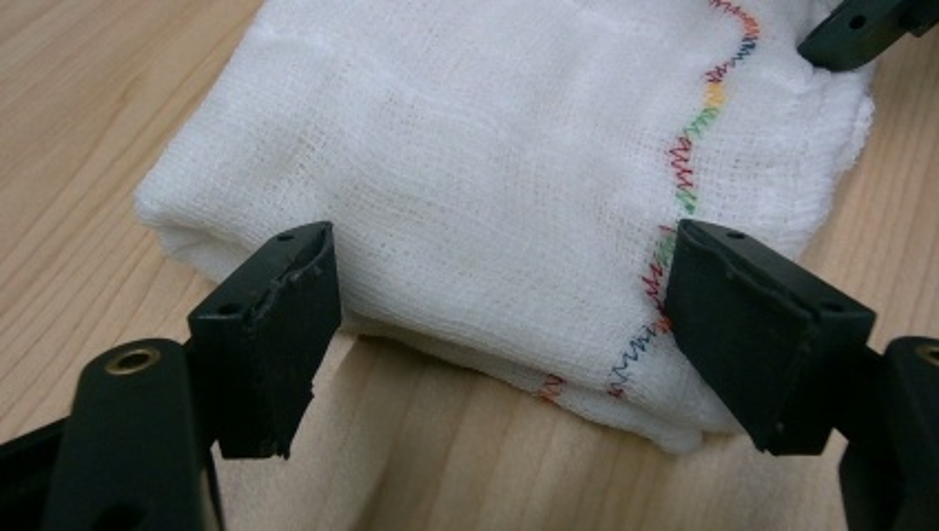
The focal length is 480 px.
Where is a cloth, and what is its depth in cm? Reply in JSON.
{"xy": [503, 133], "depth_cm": 9.6}
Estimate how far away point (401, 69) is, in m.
0.099
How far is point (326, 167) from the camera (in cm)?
9.2
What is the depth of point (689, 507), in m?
0.091
